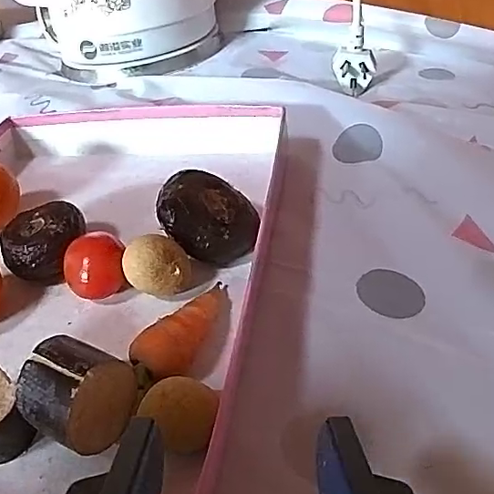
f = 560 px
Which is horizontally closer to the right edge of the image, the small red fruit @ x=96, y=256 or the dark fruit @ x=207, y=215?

The dark fruit

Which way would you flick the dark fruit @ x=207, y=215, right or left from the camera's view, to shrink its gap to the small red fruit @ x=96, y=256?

Left

